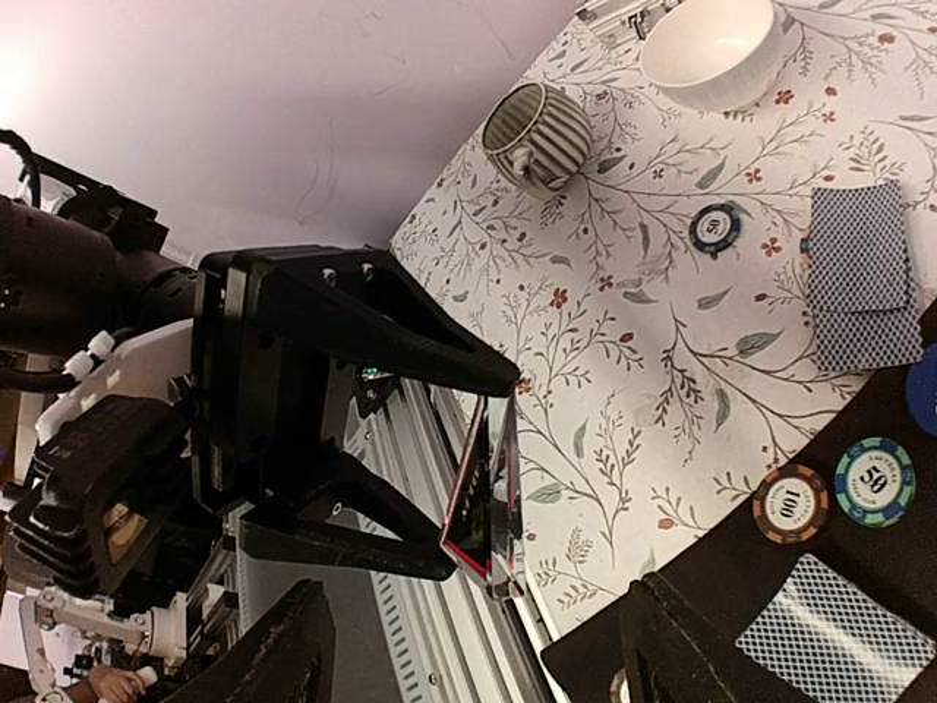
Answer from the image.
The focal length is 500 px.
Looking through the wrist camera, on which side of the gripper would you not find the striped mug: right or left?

left

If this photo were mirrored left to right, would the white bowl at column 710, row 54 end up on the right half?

no

